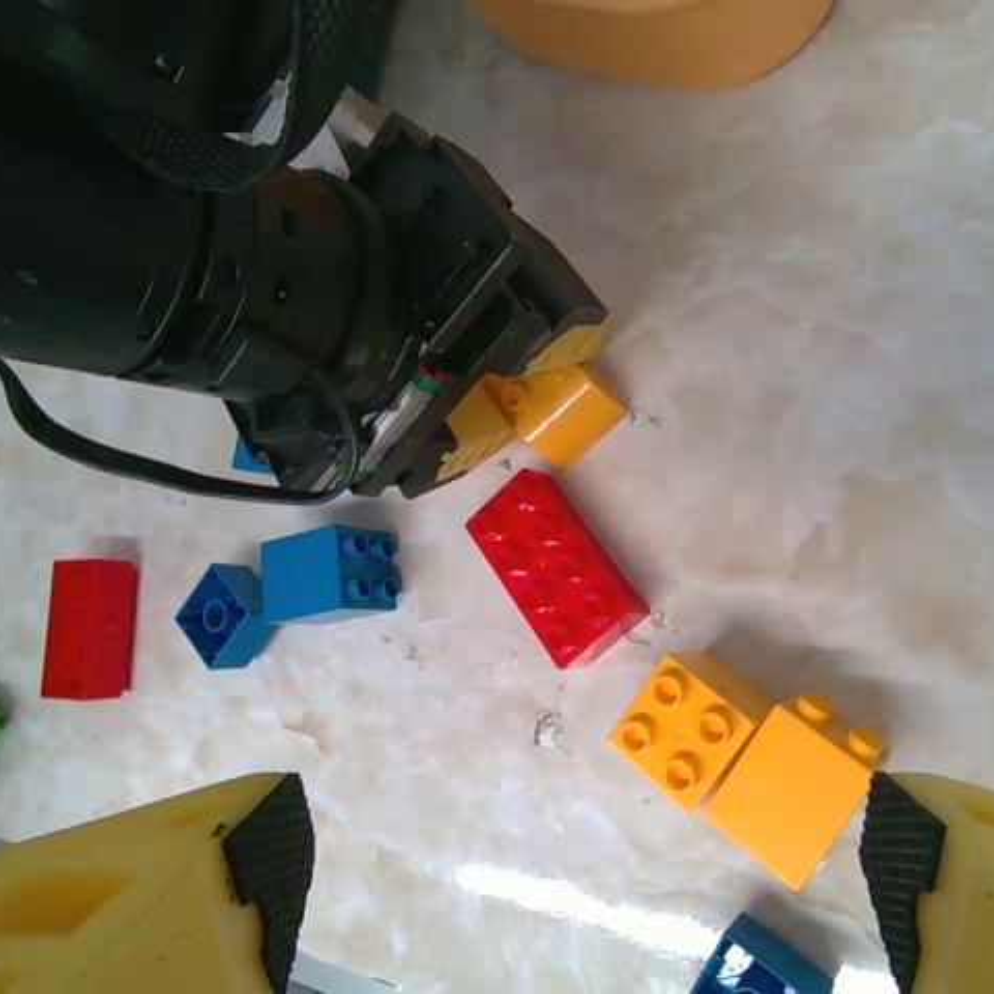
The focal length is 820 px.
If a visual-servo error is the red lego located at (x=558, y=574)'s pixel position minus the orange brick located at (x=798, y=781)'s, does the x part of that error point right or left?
Left.

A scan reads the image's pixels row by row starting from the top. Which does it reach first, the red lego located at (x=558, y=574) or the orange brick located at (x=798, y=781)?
The red lego.

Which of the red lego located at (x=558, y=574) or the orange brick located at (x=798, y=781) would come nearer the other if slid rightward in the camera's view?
The red lego.

